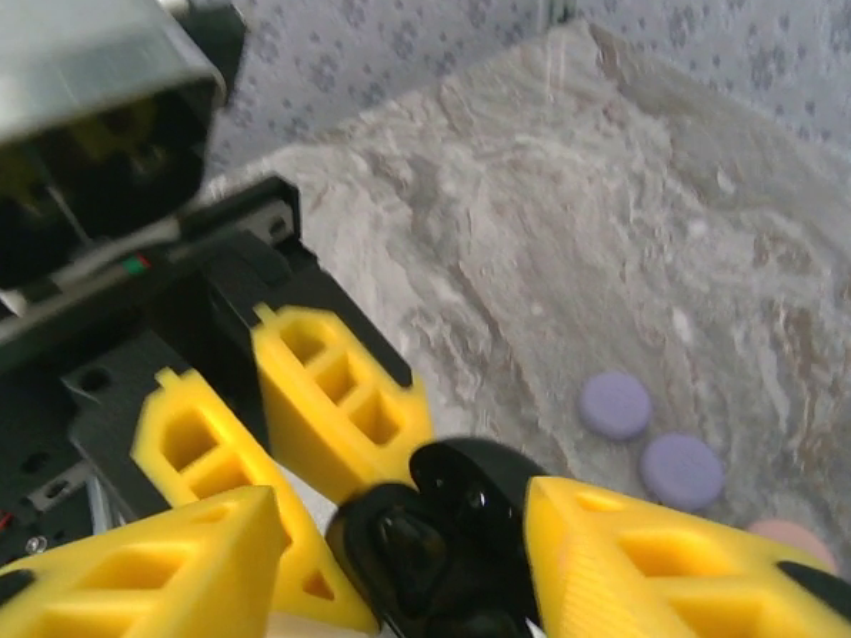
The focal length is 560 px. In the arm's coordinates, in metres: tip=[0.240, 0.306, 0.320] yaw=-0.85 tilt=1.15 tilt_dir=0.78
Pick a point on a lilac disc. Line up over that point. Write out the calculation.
Lilac disc: at (681, 470)
Where the gripper would land: (412, 533)
Error right in the picture ~ 0.149 m
Error up in the picture ~ 0.112 m
Picture right, in the arm's axes = (cos(yaw), sin(yaw)) = (cos(-0.85), sin(-0.85)) = (0.660, -0.751)
Picture up, in the arm's axes = (-sin(yaw), cos(yaw)) = (0.751, 0.660)
Move = error right * picture right + error up * picture up = 0.149 * (0.660, -0.751) + 0.112 * (0.751, 0.660) = (0.182, -0.038) m
Target = tip + move = (0.240, 0.306) + (0.182, -0.038) = (0.422, 0.268) m
Length of the move = sqrt(0.182**2 + (-0.038)**2) = 0.186 m
Lined up already (within 0.02 m)? 0.186 >= 0.02, so no
